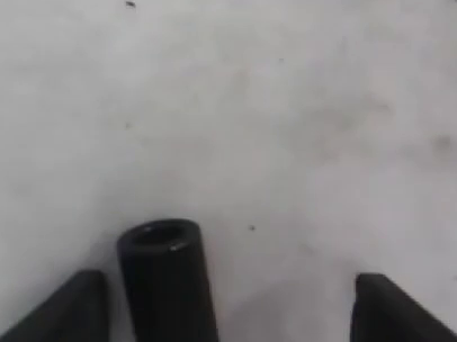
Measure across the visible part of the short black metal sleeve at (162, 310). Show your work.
Physical size ≈ 1.6 cm
Edge pixels: (132, 315), (212, 302)
Size in pixels = √((212 − 132)² + (315 − 302)²) = 81 px
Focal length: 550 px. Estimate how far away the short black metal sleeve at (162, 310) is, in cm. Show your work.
Depth = focal length × physical size / size in pixels = 550 × 1.6 / 81 = 10.9 cm
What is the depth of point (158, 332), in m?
0.112
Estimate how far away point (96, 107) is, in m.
0.113
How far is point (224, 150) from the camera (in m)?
0.120
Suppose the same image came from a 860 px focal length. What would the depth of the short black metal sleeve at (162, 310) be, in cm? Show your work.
Depth = focal length × physical size / size in pixels = 860 × 1.6 / 81 = 17.0 cm
